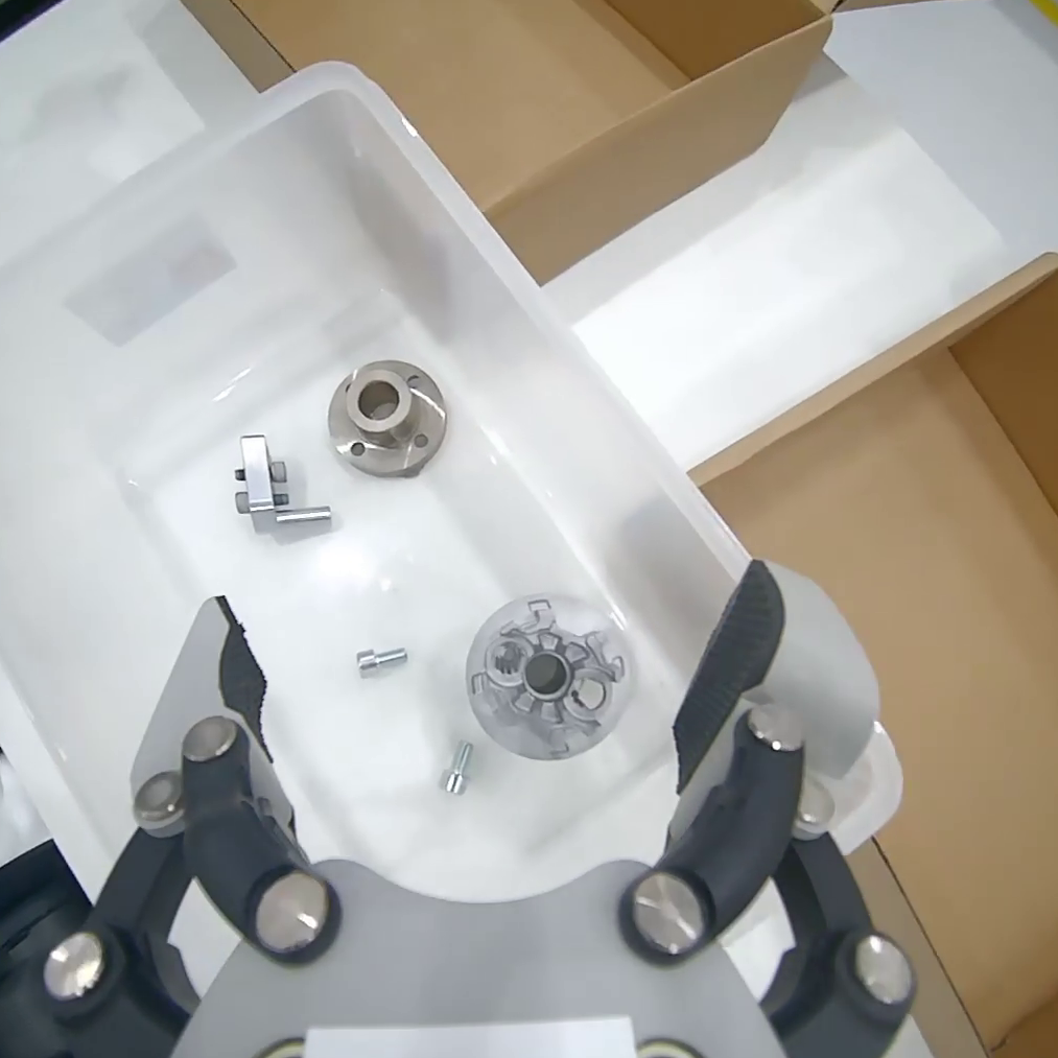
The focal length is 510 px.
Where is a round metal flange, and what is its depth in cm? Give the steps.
Pixel: (386, 414)
Edge pixels: (328, 418), (446, 418)
Size in the image = 446 − 328 = 118 px
Real size ≈ 5.6 cm
Distance = focal length × real size / size in the image = 510 × 5.6 / 118 = 24.2 cm
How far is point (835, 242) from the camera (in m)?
0.26
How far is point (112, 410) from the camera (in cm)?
24.1
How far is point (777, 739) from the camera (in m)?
0.07
